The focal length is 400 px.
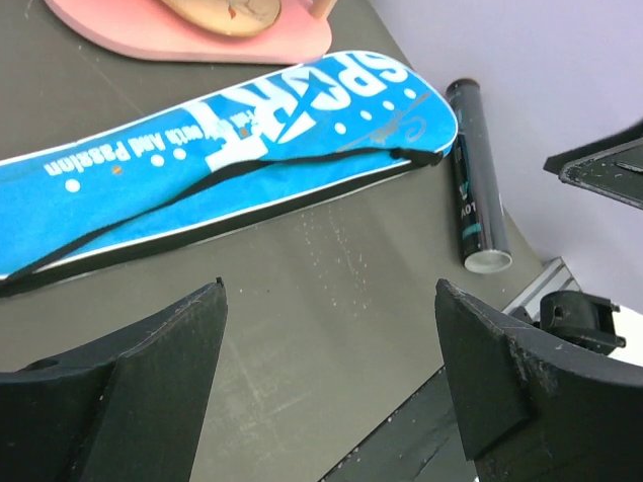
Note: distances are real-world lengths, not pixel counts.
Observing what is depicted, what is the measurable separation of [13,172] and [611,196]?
45.8 cm

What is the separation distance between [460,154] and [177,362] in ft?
2.17

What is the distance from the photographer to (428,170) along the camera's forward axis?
664mm

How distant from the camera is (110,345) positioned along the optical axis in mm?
87

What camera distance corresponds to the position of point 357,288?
480 mm

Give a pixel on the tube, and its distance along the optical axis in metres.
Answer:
[473, 179], 0.639 metres

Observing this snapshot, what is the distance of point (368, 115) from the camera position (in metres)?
0.56

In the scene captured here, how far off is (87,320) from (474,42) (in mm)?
791

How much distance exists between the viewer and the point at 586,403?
2.35 inches

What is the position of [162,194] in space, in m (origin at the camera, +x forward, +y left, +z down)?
(0.367, 0.147, -0.043)

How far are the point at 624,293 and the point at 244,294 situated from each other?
70.6cm

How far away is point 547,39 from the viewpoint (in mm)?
669

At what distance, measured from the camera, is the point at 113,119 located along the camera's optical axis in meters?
0.41

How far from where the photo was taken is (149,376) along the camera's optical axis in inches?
3.49

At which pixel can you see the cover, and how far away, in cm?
[199,169], 39.8 cm

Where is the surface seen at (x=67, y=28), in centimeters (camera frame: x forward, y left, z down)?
(42.5, 27.4, -22.9)

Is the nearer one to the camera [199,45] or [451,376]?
[451,376]

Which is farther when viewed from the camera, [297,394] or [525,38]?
[525,38]

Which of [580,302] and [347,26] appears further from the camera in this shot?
[347,26]
